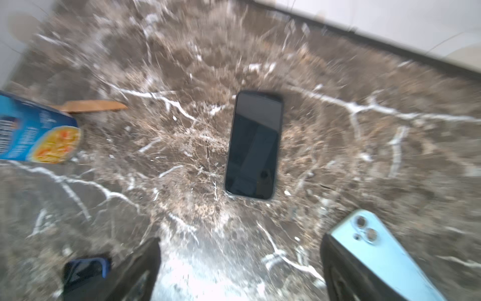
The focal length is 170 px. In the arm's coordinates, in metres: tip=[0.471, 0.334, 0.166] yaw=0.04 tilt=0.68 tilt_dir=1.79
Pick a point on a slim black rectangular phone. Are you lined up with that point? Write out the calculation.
Slim black rectangular phone: pixel (253, 144)
Going straight down, the gripper lands at: (253, 208)
Error right in the image ≈ 0.002 m
Error up in the image ≈ 0.085 m
Image right, in the arm's axes = (cos(yaw), sin(yaw)) = (cos(0.04), sin(0.04)) = (0.999, 0.040)
Image up, in the arm's axes = (-sin(yaw), cos(yaw)) = (-0.040, 0.999)
Move = error right · image right + error up · image up = 0.002 · (0.999, 0.040) + 0.085 · (-0.040, 0.999) = (-0.001, 0.085) m
Target = tip + move = (0.471, 0.334) + (-0.001, 0.085) = (0.470, 0.419) m
Distance to move = √((-0.001)² + 0.085²) = 0.085 m
Lined up (within 0.02 m)? 0.085 ≥ 0.02, so no
